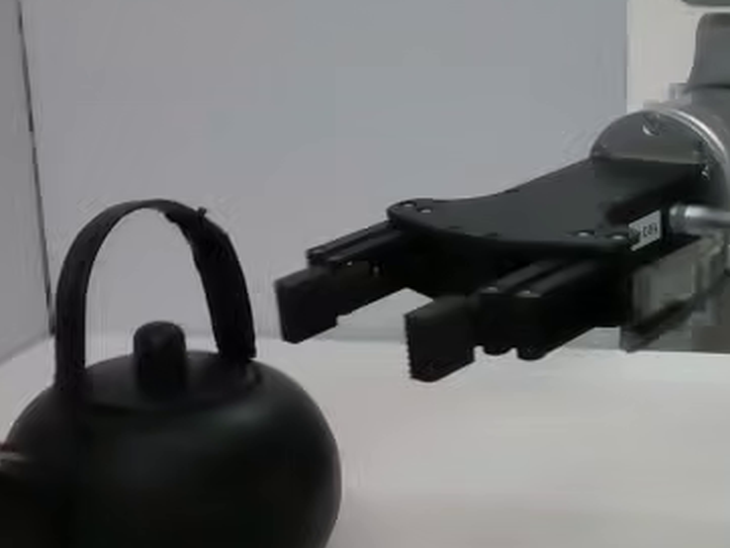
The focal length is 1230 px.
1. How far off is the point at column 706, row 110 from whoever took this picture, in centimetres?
around 38.5 cm
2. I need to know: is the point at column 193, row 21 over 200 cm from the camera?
no
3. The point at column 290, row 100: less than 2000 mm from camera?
yes
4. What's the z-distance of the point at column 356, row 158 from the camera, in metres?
around 0.802 m
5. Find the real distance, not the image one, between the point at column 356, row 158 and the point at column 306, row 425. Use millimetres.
around 360 mm
